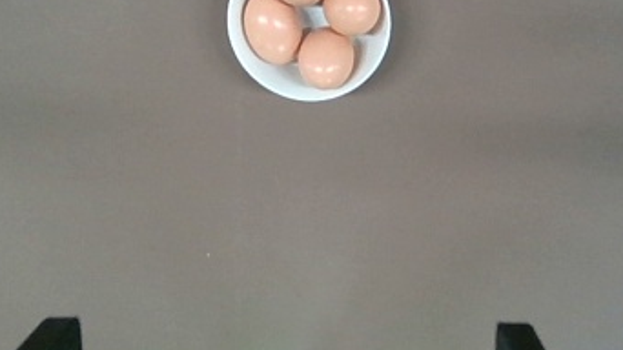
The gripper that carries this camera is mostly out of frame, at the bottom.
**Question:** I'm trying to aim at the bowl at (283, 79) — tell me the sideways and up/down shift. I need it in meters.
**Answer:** left: 0.030 m, up: 0.018 m

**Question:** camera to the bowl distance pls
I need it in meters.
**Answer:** 0.534 m

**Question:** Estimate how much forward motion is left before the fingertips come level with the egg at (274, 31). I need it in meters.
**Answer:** 0.362 m

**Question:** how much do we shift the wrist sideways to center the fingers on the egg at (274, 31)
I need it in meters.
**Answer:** left: 0.035 m

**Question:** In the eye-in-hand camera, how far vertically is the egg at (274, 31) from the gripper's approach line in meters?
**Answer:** up: 0.054 m

